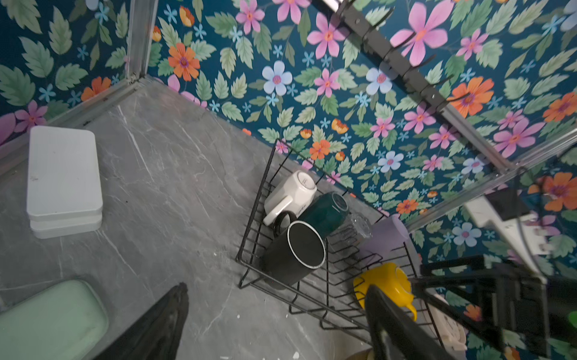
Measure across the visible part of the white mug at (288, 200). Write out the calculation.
True size ≈ 13.4 cm
Edges: (266, 224), (310, 177)
Size in the image = √((310 - 266)² + (224 - 177)²) = 64 px
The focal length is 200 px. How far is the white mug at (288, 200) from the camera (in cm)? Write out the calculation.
Depth = focal length × true size / size in the image = 200 × 13.4 / 64 = 41.9 cm
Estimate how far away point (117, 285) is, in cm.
27.2
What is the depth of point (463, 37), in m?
0.502
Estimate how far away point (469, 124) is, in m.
0.616
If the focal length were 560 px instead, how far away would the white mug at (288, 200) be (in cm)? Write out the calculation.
Depth = focal length × true size / size in the image = 560 × 13.4 / 64 = 117.2 cm
